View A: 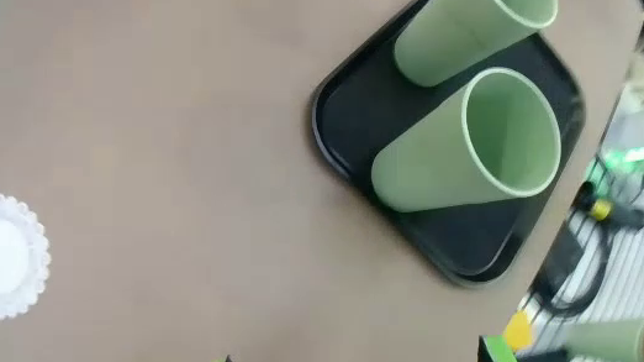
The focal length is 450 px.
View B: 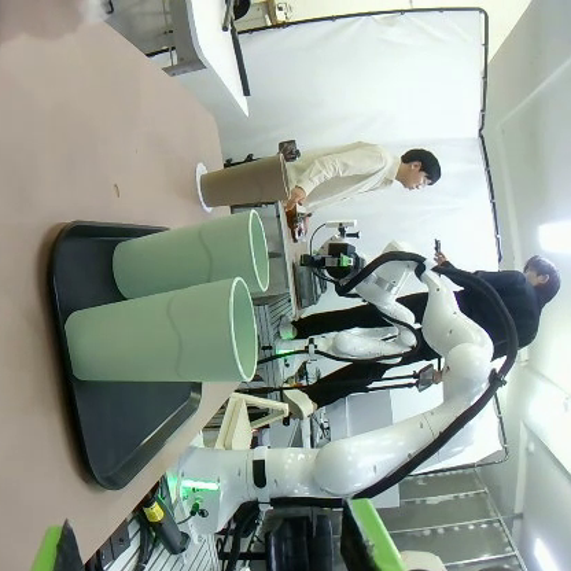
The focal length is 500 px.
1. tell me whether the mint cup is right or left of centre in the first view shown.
right
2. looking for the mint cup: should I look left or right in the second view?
left
